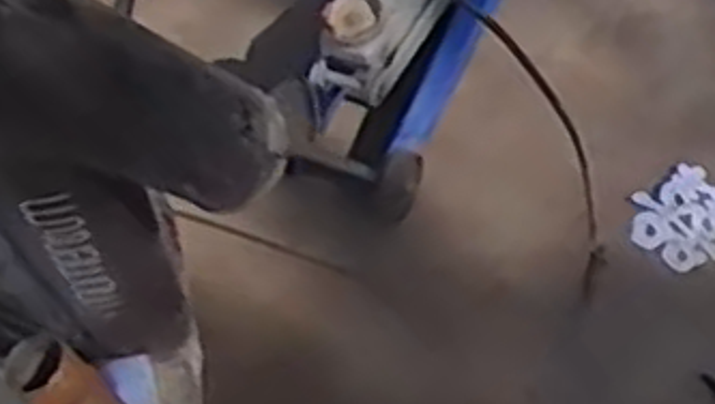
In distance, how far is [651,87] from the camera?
119.6 centimetres

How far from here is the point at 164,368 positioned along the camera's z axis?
0.66 metres

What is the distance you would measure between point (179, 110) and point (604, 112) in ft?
2.80

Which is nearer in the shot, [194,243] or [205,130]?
[205,130]

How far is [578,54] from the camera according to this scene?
123.6 cm

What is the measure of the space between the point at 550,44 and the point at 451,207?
0.24 meters

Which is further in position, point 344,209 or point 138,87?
point 344,209

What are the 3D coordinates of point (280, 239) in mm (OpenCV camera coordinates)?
(-69, 33, 1093)

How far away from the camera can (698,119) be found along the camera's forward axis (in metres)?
1.16

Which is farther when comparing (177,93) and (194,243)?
(194,243)

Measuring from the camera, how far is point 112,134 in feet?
1.25

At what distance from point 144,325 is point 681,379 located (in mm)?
576

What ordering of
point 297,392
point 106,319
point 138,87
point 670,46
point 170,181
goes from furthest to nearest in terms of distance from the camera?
1. point 670,46
2. point 297,392
3. point 106,319
4. point 170,181
5. point 138,87

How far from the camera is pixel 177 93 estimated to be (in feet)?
1.26

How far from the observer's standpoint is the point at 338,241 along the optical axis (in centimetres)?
110.1

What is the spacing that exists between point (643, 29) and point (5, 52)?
99.2 centimetres

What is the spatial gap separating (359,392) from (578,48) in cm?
42.7

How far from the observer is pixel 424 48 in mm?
1125

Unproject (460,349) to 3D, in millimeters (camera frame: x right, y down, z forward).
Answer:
(91, 129, 1075)

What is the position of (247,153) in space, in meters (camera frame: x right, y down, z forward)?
(-0.038, -0.017, 0.425)

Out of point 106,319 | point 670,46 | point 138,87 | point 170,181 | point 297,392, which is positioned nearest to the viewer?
point 138,87

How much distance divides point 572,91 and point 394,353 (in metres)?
0.34

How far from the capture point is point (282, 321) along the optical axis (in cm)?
108.6
